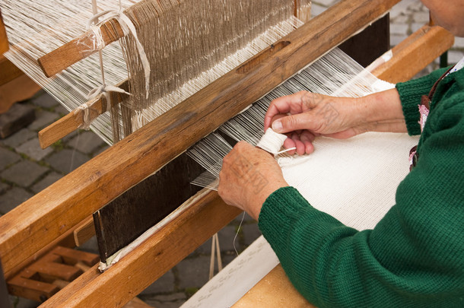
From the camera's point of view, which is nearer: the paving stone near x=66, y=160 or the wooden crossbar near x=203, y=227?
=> The wooden crossbar.
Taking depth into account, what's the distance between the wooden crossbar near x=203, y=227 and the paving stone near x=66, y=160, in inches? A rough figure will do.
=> Just about 37 inches.
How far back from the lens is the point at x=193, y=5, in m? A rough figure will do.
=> Its depth is about 1.36 metres.
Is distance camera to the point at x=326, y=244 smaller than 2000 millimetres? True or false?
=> True.
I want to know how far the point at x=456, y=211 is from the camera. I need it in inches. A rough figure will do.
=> Maybe 43 inches.
